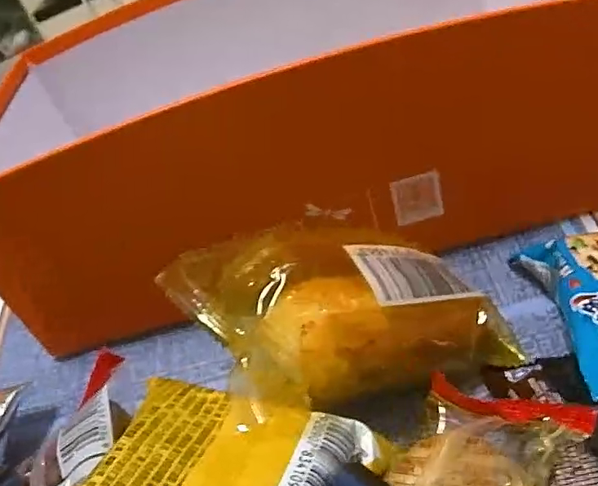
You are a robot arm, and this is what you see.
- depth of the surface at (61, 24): 56.1 in
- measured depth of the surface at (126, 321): 10.0 in
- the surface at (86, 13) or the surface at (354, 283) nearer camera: the surface at (354, 283)
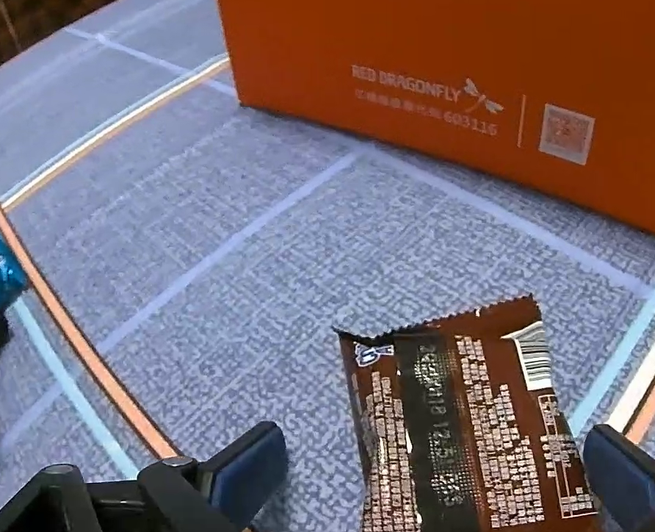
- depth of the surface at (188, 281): 8.5 in
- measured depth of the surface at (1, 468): 6.7 in
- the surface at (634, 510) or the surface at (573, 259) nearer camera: the surface at (634, 510)
